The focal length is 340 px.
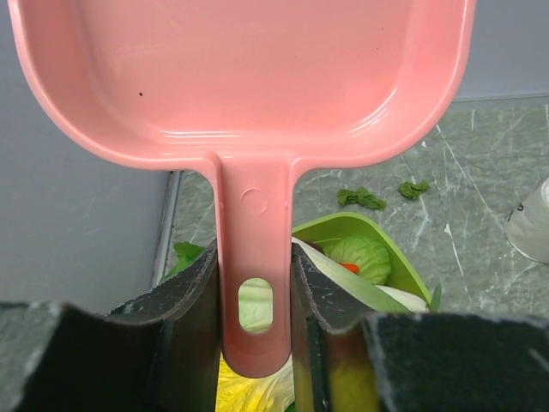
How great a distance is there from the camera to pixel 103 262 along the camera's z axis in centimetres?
48.0

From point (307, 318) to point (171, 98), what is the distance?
0.102 m

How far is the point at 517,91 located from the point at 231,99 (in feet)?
2.729

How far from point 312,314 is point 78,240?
43.8 centimetres

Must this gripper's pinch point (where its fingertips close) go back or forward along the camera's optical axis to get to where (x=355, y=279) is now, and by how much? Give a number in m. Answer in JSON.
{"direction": "forward", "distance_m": 0.256}

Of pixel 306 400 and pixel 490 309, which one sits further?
pixel 490 309

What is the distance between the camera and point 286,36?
0.411 feet

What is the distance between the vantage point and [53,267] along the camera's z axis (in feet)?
1.249

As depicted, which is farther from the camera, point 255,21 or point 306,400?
point 255,21

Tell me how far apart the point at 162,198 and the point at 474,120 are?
681 mm

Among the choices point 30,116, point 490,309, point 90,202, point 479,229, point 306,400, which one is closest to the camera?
point 306,400

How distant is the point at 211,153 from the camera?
0.115 m

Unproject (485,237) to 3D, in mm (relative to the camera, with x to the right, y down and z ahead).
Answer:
(369, 51, 578)

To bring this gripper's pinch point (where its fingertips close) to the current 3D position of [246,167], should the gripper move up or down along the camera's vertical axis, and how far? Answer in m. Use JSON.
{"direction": "up", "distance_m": 0.032}

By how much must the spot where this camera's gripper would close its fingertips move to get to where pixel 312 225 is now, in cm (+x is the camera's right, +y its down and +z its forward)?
(6.8, 1.0, 38.5)

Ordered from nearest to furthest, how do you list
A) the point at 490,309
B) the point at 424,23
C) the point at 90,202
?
the point at 424,23 → the point at 90,202 → the point at 490,309

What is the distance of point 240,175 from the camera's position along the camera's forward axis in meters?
0.117

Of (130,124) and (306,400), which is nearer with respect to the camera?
(306,400)

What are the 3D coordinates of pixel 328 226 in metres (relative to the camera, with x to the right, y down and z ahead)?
(0.089, 0.029, 0.546)

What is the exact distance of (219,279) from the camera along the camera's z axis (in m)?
0.112

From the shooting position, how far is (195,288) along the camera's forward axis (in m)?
0.090

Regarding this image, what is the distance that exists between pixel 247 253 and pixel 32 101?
375mm

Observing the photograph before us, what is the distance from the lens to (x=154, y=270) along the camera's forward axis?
2.026ft

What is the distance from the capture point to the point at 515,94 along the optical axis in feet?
2.379

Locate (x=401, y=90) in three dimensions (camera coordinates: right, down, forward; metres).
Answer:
(0.049, -0.045, 0.128)

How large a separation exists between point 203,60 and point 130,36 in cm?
2.9

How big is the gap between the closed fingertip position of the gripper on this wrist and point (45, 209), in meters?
0.339
